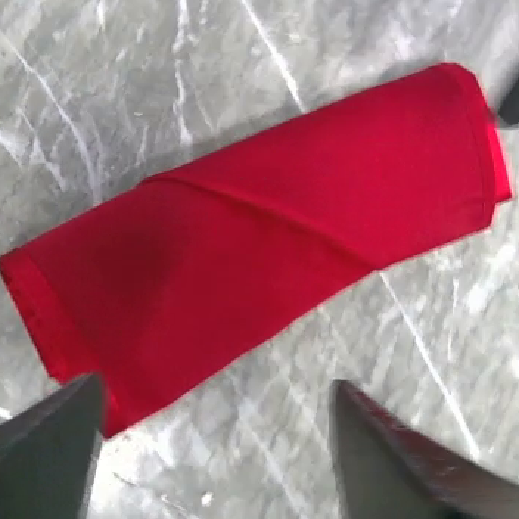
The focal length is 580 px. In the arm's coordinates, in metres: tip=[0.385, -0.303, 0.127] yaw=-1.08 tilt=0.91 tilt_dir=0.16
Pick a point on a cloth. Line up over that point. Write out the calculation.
Cloth: at (173, 277)
Going straight down, the gripper lands at: (144, 359)
Offset right in the image ≈ 0.011 m
Offset up in the image ≈ 0.031 m
Image right, in the arm's axes = (cos(yaw), sin(yaw)) = (cos(-1.08), sin(-1.08)) = (0.471, -0.882)
Image up, in the arm's axes = (-sin(yaw), cos(yaw)) = (0.882, 0.471)
Move = offset right · image right + offset up · image up = 0.011 · (0.471, -0.882) + 0.031 · (0.882, 0.471) = (0.033, 0.005) m
Goal = tip + move = (0.385, -0.303) + (0.033, 0.005) = (0.418, -0.298) m
Distance to move = √(0.033² + 0.005²) = 0.033 m
Lined up before moving (within 0.02 m)? 0.033 ≥ 0.02, so no
